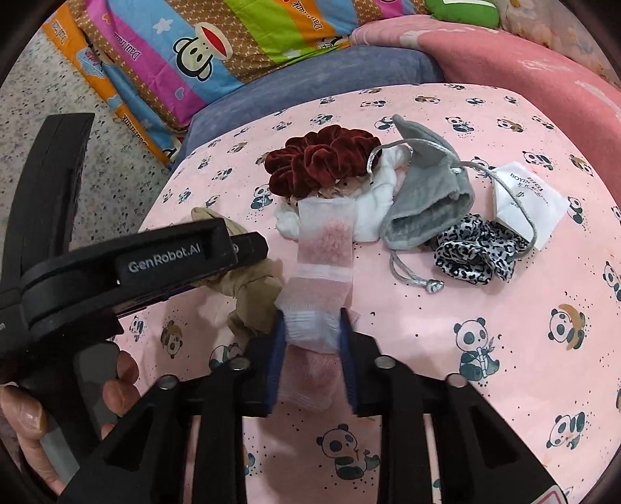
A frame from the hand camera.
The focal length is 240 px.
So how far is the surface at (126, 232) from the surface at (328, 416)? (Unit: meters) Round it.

~0.66 m

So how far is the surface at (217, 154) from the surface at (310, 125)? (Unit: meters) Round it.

~0.17 m

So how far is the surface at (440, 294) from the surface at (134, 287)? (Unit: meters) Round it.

~0.14 m

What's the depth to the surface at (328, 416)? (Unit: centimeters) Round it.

~11 cm

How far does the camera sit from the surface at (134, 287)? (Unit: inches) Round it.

~2 in

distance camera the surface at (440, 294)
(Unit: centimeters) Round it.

~12 cm

